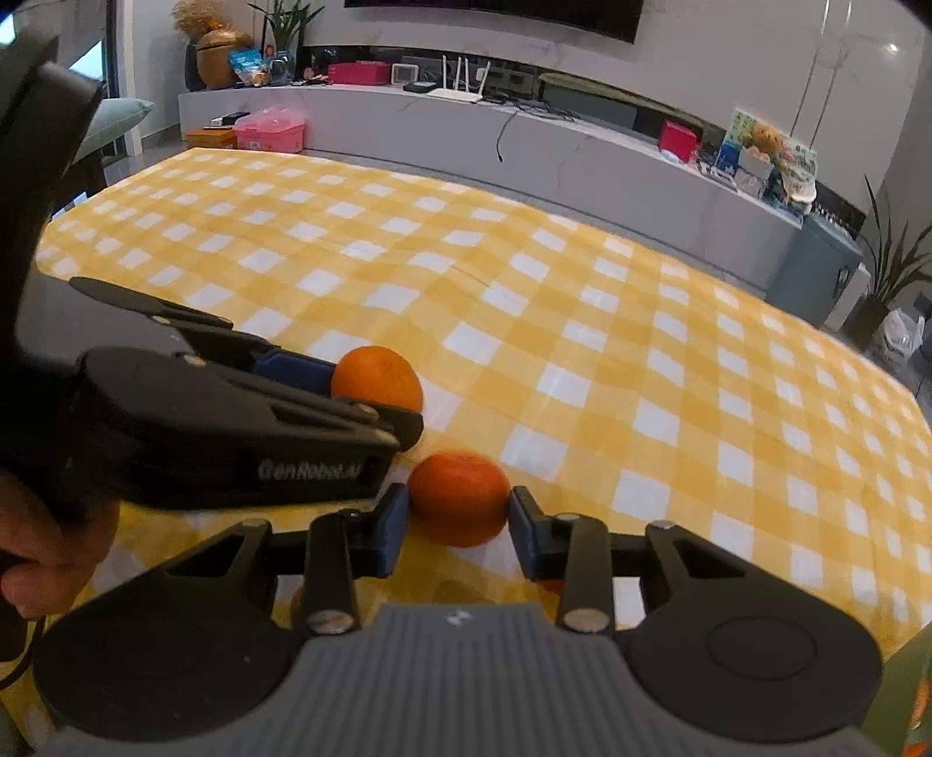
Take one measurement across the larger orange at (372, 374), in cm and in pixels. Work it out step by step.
True span ≈ 3.9 cm
Opposite edges: (335, 368), (420, 384)
Span in the image = √((420 - 335)² + (384 - 368)²) = 86 px
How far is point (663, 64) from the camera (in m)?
1.179
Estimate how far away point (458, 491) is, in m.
0.136
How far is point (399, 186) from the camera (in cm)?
44.1
